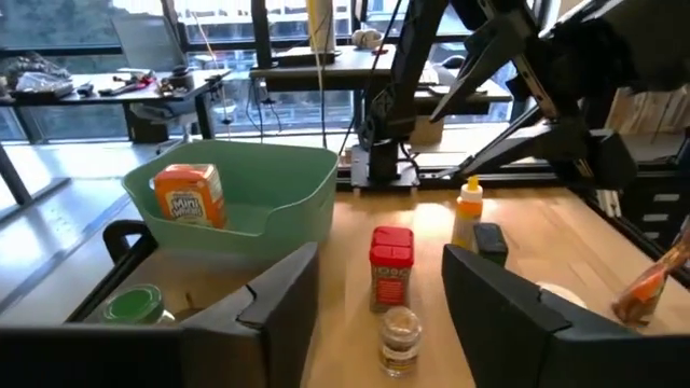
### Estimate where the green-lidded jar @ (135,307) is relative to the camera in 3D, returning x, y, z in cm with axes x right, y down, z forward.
(-17.0, 8.8, 27.6)

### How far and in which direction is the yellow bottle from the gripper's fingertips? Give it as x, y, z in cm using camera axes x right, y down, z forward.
(15.2, -1.4, 35.4)

